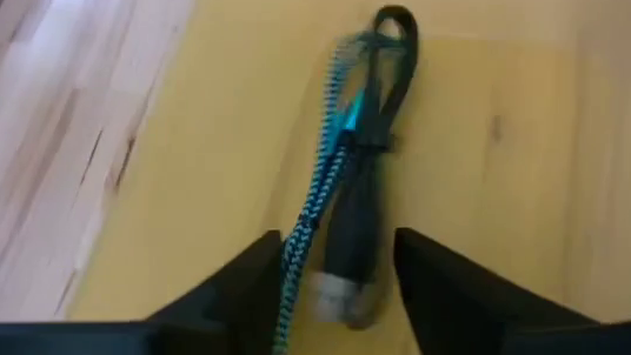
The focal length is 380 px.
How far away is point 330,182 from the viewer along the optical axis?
5.25 inches

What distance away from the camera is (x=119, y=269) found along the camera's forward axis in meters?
0.158

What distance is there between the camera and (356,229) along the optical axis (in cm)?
12.8

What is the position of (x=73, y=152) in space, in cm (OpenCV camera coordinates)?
(-12.0, -1.3, 18.4)

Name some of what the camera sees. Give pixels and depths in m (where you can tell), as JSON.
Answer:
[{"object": "teal cable", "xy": [329, 188]}, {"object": "yellow tray", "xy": [194, 141], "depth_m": 0.168}, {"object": "thin black cable", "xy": [370, 165]}]

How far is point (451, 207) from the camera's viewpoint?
134 mm

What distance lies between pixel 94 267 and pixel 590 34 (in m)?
0.217

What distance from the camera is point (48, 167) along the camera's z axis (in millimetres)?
185

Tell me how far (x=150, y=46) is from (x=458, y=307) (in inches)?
7.43

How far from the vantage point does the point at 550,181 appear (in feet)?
0.423

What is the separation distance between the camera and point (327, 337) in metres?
0.128

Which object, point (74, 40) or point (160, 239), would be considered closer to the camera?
point (160, 239)

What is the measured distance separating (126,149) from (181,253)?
0.199 ft

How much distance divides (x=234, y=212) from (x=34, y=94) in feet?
0.475

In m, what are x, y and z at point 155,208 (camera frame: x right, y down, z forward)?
(-0.069, 0.014, 0.163)

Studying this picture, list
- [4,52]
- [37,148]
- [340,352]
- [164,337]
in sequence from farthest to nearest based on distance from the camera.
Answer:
[4,52], [37,148], [340,352], [164,337]

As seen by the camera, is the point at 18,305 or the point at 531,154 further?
the point at 18,305

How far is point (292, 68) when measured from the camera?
16.7cm
